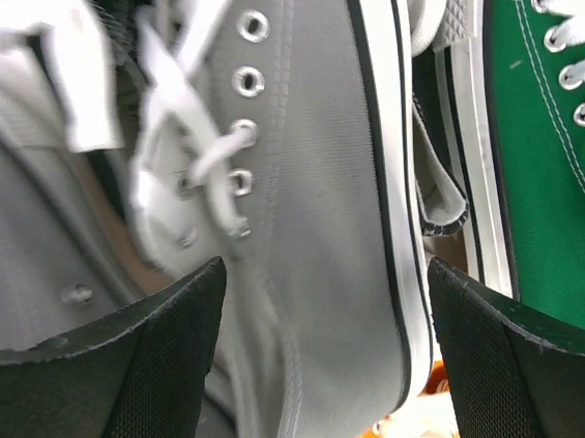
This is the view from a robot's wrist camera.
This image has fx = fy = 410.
Q: What side-to-side motion aligns the claw with the orange shoe @ column 421, row 431, in inches? Tell me briefly.
A: Taken left-right from the claw, the orange shoe @ column 421, row 431 is located 1.8 in right.
Q: teleop check: sideways distance from claw to the green sneaker, in inches? Tell me briefly.
A: Laterally, the green sneaker lies away from the gripper tips by 3.8 in right.
Q: The grey shoe @ column 272, row 167: left or right of the hand? Tell me briefly.
A: To reach the grey shoe @ column 272, row 167, the hand has to go left.
